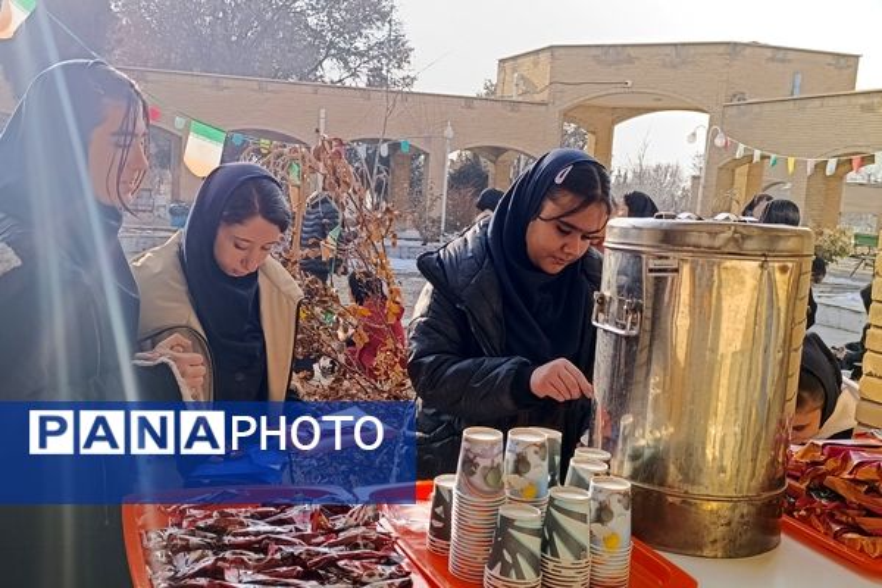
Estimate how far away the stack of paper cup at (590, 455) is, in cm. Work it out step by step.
Edge pixels: (575, 450), (611, 458)
Physical size ≈ 4.7 cm
Size in pixels = √((611 - 575)² + (458 - 450)²) = 37 px
Focal length ≈ 770 px
Depth = focal length · physical size / size in pixels = 770 · 4.7 / 37 = 97.8 cm
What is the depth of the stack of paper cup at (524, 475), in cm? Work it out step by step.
Edge pixels: (527, 428), (527, 504)
Physical size ≈ 8.8 cm
Size in pixels = 504 - 428 = 76 px
Depth = focal length · physical size / size in pixels = 770 · 8.8 / 76 = 89.2 cm
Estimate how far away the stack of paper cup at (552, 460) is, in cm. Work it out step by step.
Edge pixels: (544, 427), (559, 484)
Physical size ≈ 7.5 cm
Size in pixels = √((559 - 544)² + (484 - 427)²) = 59 px
Depth = focal length · physical size / size in pixels = 770 · 7.5 / 59 = 97.9 cm
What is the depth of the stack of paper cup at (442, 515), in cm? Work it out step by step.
Edge pixels: (445, 474), (437, 553)
Physical size ≈ 9.5 cm
Size in pixels = √((445 - 437)² + (553 - 474)²) = 79 px
Depth = focal length · physical size / size in pixels = 770 · 9.5 / 79 = 92.6 cm
